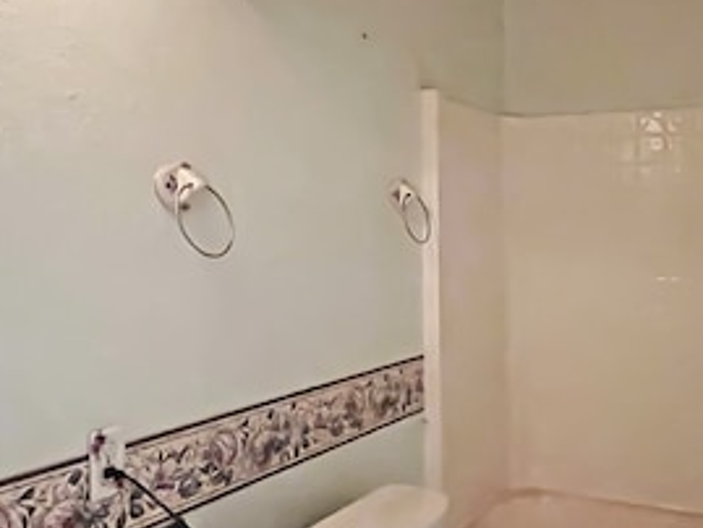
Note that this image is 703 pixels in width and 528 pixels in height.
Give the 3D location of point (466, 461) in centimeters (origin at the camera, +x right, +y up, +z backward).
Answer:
(37, -62, -258)

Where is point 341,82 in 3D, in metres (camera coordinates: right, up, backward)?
(-0.02, 0.44, -2.01)

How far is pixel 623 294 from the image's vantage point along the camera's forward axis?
282 centimetres

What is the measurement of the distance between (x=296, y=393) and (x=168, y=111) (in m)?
0.66

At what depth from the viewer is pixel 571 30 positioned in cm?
290

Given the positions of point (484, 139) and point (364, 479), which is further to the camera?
point (484, 139)

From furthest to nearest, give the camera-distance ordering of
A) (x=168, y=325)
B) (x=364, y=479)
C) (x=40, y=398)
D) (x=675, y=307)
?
(x=675, y=307), (x=364, y=479), (x=168, y=325), (x=40, y=398)

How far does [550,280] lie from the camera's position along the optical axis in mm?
2928

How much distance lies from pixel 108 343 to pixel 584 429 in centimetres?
198

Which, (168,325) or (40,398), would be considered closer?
(40,398)

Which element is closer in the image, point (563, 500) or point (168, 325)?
point (168, 325)

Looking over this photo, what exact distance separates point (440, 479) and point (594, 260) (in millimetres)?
1007

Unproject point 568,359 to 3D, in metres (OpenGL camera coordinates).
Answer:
(0.77, -0.34, -2.89)

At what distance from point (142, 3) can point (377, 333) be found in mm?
1012

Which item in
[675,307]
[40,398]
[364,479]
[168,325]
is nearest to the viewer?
[40,398]

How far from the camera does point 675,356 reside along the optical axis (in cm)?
273

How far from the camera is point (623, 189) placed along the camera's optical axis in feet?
9.28

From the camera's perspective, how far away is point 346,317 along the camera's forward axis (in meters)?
1.99

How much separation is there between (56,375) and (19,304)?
123 millimetres

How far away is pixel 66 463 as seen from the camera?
1281mm

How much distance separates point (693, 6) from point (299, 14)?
5.06 feet

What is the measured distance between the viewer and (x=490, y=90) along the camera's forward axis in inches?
114

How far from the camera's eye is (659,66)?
2.76 m
